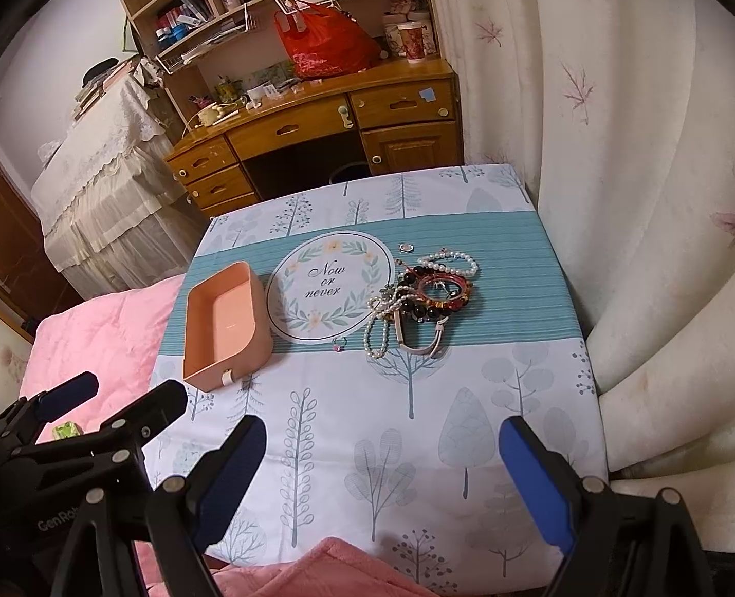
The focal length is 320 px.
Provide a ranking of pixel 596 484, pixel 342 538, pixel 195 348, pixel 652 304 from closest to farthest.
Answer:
pixel 596 484 < pixel 652 304 < pixel 342 538 < pixel 195 348

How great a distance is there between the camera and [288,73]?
4.044 feet

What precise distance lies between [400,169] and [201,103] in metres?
1.067

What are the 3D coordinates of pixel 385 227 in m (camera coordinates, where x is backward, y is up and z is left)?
(-0.498, 0.115, -0.029)

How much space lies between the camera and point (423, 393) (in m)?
0.331

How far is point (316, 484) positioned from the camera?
0.298 meters

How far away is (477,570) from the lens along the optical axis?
0.672ft

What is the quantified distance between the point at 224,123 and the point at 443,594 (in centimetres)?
145.7

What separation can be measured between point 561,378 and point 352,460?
9.80 inches

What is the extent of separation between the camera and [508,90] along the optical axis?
0.504 metres

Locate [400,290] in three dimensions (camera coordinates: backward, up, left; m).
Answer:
(-0.376, 0.010, -0.039)

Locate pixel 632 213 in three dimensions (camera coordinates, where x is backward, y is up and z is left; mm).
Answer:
(-219, 92, -255)

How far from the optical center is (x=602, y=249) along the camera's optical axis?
290 mm

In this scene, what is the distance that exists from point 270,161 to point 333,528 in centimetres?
139.8

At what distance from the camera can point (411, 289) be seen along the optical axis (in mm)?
374

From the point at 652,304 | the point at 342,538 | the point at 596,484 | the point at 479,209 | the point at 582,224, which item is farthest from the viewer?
the point at 479,209

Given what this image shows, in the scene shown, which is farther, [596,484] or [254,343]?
[254,343]

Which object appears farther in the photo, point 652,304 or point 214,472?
point 652,304

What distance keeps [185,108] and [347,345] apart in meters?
1.508

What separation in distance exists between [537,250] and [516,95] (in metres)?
0.352

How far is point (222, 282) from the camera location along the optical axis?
0.493 m

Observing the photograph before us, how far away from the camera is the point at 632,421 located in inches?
7.45

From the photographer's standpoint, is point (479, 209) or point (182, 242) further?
point (182, 242)
